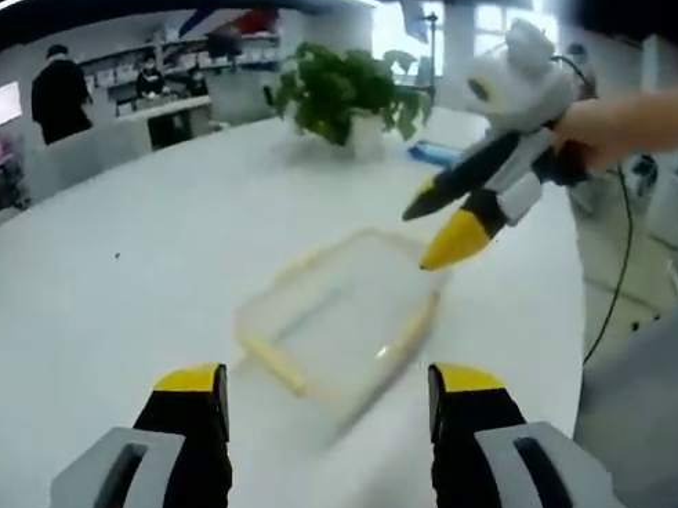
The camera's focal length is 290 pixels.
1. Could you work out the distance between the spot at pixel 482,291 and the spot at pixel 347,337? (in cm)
17.0
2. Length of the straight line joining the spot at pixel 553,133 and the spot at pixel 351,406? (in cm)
25.7
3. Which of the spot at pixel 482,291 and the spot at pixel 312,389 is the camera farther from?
spot at pixel 482,291
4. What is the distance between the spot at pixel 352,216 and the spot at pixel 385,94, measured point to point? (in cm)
33.3
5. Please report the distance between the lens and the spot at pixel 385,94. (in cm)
58.4
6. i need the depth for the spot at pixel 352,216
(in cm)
45.9
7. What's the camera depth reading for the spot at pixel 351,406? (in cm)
21.1
